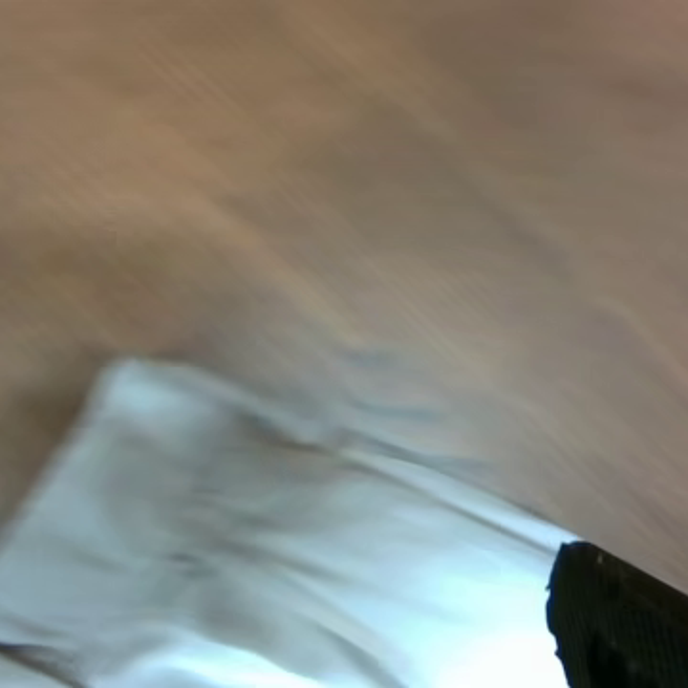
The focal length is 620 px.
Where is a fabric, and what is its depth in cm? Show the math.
Position in the image: (241, 547)
Opposite edges: (12, 524), (547, 524)
Size in the image = 547 - 12 = 535 px
Actual size ≈ 21.8 cm
Distance = focal length * actual size / size in the image = 620 * 21.8 / 535 = 25.3 cm
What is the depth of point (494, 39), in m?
0.288
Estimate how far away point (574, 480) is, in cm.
26.7
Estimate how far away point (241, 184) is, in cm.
26.3
